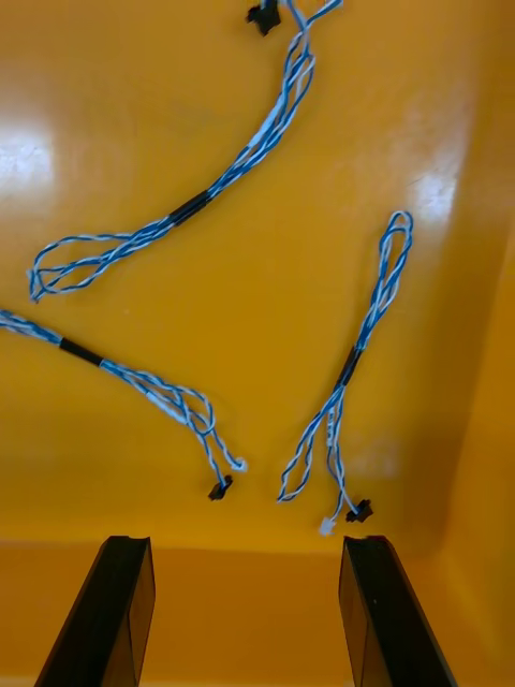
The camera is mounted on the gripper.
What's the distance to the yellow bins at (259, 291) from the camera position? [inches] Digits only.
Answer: 7.3
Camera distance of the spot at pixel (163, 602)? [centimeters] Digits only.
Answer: 19.0
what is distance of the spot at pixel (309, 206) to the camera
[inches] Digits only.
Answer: 7.0
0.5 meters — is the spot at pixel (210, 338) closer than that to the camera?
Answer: Yep.
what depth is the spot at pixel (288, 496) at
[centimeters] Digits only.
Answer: 21.1
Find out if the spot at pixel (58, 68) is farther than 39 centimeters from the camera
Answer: Nope.
